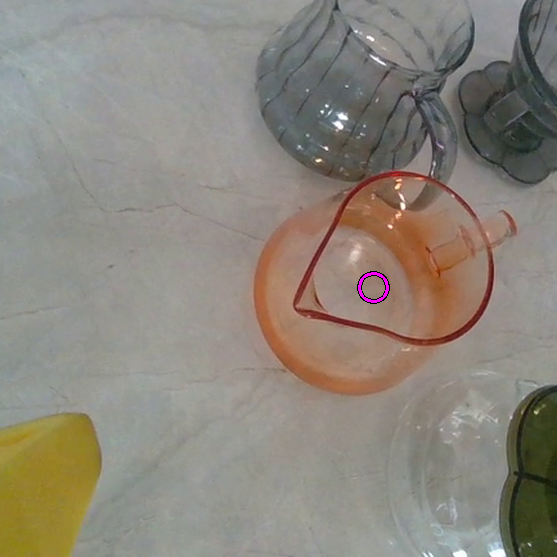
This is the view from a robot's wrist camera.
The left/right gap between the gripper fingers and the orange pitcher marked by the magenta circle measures 15 mm to the right.
